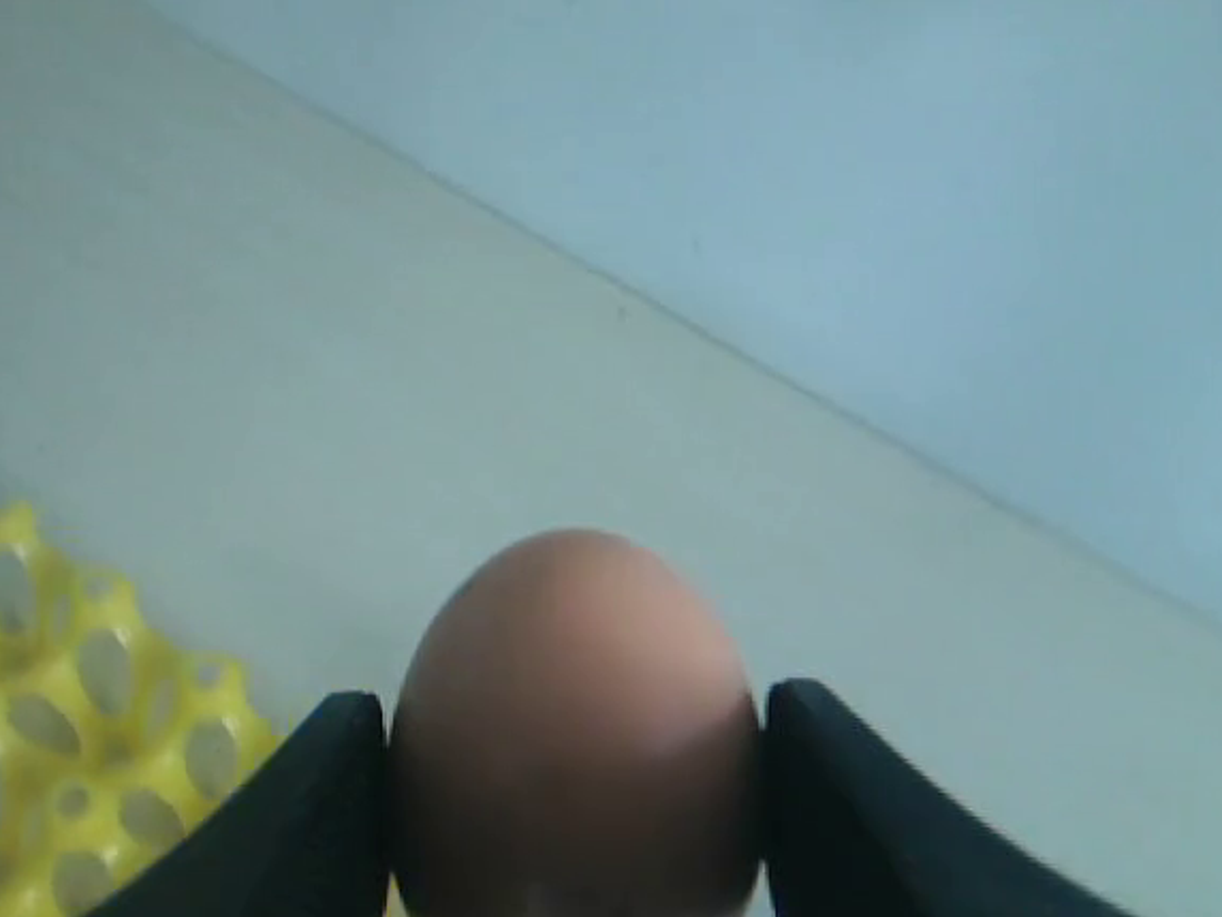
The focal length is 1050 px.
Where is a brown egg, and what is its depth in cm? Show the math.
Pixel: (573, 732)
Opposite edges: (394, 778), (757, 778)
Size in pixels = 757 − 394 = 363 px
True size ≈ 3.7 cm
Depth = focal length × true size ÷ size in pixels = 1050 × 3.7 ÷ 363 = 10.7 cm
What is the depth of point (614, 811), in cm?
9.8
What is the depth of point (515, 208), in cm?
51.2
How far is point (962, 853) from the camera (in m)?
0.08
